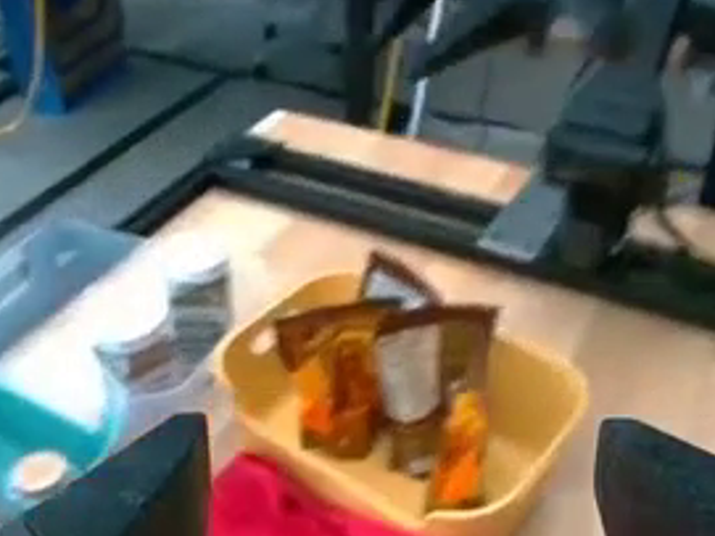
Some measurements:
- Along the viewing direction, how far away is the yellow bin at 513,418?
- ~22.2 inches
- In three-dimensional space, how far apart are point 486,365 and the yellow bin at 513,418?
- ~2.1 inches
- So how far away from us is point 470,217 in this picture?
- ~31.3 inches
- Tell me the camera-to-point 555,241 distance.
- ~29.3 inches
